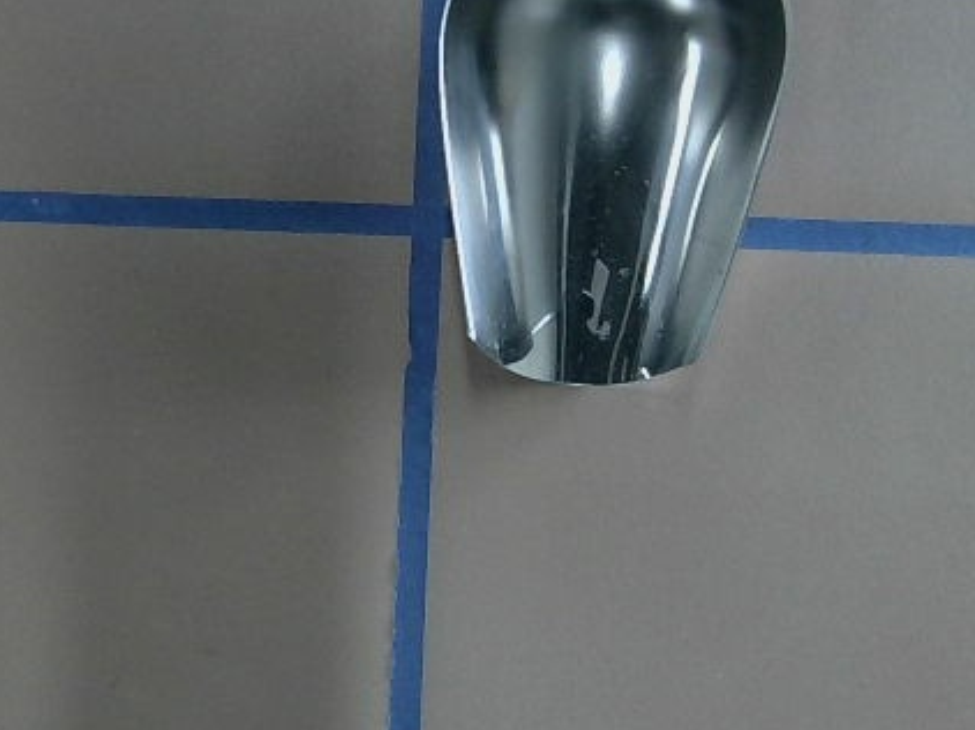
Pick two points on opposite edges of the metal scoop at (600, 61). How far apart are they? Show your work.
Actual size ≈ 9.6 cm
Opposite edges: (440, 61), (784, 61)
Size in pixels = 784 - 440 = 344 px
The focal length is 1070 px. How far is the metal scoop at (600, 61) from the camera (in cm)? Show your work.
Depth = focal length × actual size / size in pixels = 1070 × 9.6 / 344 = 29.9 cm
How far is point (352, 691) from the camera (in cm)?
33.8
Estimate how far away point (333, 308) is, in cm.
34.2
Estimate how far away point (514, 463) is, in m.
0.338
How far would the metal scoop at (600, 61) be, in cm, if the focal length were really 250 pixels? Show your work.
Depth = focal length × actual size / size in pixels = 250 × 9.6 / 344 = 7.0 cm
